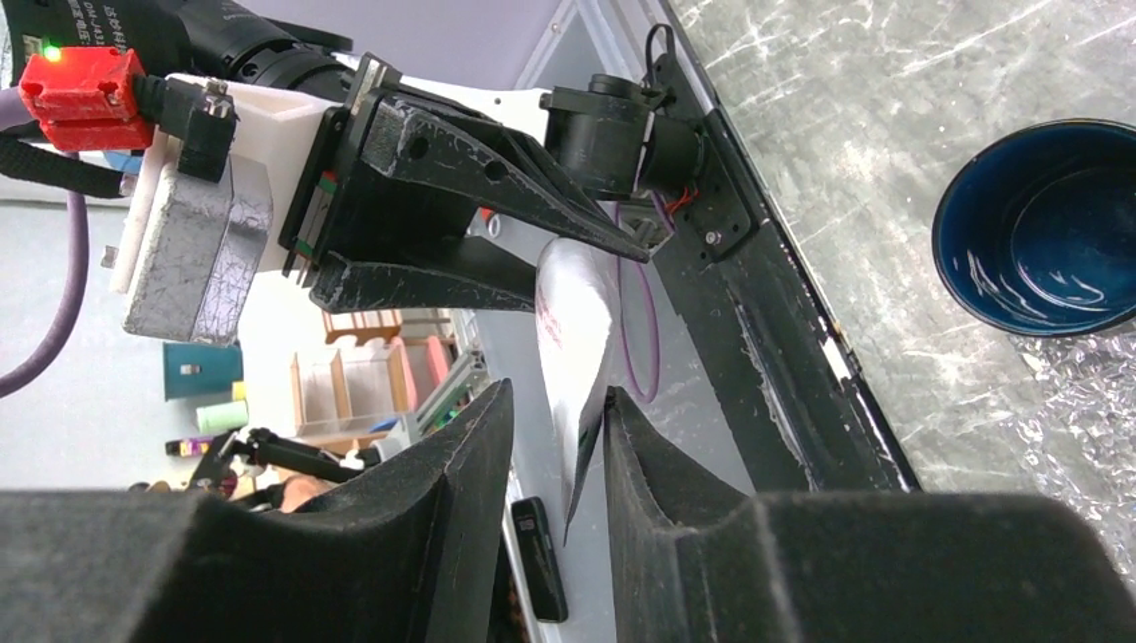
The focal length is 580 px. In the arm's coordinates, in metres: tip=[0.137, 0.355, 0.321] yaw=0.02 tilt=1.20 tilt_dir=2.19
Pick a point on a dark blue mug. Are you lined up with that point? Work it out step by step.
Dark blue mug: at (1034, 217)
Where the gripper would land if lowered vertically: (1022, 355)
Gap right in the image ≈ 0.011 m
Gap up in the image ≈ 0.073 m
Image right, in the arm's axes = (cos(yaw), sin(yaw)) = (cos(0.02), sin(0.02)) = (1.000, 0.020)
Image up, in the arm's axes = (-sin(yaw), cos(yaw)) = (-0.020, 1.000)
Move = gap right * image right + gap up * image up = 0.011 * (1.000, 0.020) + 0.073 * (-0.020, 1.000) = (0.010, 0.073) m
Goal = tip + move = (0.137, 0.355) + (0.010, 0.073) = (0.147, 0.428) m
Length of the move = sqrt(0.010^2 + 0.073^2) = 0.074 m
Lined up (within 0.02 m)? 0.074 >= 0.02, so no
